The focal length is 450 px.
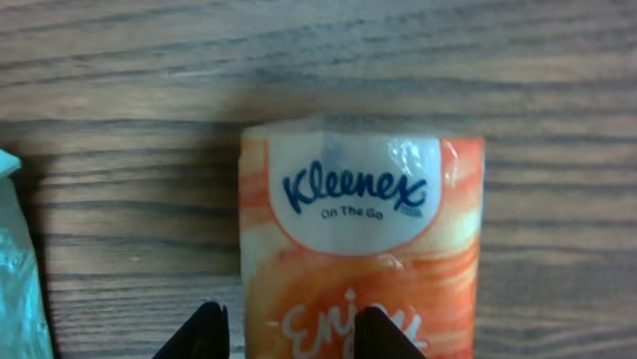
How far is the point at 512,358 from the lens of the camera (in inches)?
4.93

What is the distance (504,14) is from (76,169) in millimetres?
117

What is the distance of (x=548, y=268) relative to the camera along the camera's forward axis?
122mm

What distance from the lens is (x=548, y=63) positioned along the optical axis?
0.378 ft

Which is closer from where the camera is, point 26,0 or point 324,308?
point 324,308

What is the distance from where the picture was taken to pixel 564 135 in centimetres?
11.8

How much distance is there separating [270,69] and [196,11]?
0.078 feet

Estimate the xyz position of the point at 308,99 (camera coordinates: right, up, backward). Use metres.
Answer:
(-0.003, 0.021, -0.114)

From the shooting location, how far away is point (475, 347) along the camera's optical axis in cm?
12.4

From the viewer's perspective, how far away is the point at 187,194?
11.6 centimetres

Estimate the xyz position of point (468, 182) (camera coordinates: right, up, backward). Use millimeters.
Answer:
(30, 0, -90)

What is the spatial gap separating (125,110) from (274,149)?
51 mm

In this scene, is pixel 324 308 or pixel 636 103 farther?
pixel 636 103

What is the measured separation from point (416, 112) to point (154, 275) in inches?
3.21

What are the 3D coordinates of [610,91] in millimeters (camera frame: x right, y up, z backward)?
(75, 23, -117)

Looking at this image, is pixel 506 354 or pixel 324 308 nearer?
pixel 324 308

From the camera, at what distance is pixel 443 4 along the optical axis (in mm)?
112

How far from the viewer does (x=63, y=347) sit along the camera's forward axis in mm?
120

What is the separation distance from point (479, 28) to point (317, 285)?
0.076 m

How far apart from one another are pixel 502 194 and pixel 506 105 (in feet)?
0.076

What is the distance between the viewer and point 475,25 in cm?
11.3
